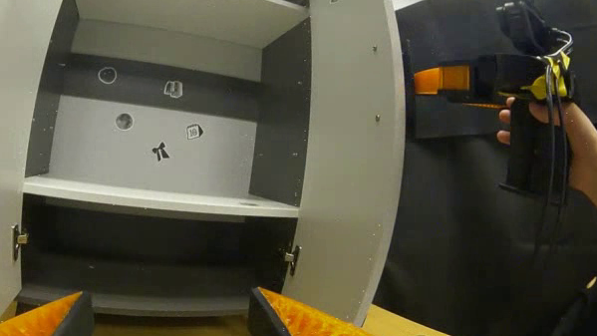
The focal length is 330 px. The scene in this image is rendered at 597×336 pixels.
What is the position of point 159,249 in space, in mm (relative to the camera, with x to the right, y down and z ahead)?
(-313, 226, 678)

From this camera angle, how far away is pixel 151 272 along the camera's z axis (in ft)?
1.902

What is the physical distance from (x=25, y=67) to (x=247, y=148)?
572mm

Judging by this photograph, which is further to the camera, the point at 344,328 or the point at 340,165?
the point at 340,165

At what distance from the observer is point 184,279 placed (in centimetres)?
58.6

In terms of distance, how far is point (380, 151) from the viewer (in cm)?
41.3

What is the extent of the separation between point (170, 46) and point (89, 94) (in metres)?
0.235

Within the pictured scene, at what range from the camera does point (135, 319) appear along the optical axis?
0.547 meters

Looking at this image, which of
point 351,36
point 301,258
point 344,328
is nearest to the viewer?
point 344,328

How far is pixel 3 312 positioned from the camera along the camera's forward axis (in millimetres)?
236

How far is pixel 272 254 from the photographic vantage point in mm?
621

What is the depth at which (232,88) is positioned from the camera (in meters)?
0.749

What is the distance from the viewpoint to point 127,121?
2.051 feet

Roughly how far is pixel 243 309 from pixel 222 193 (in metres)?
0.356

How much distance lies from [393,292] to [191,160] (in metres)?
1.186

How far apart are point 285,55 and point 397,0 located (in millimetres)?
1566

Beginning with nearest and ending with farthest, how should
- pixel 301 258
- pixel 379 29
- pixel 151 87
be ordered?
pixel 379 29 < pixel 301 258 < pixel 151 87

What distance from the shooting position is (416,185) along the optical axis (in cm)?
133.6

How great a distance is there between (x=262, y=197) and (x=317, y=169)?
0.227 m

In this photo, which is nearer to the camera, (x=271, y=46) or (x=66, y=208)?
(x=66, y=208)

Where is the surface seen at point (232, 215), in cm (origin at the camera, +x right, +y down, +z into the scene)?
(-15.5, 13.2, 75.4)

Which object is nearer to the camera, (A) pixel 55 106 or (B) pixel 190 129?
(A) pixel 55 106

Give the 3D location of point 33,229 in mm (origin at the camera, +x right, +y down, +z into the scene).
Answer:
(-463, 140, 417)
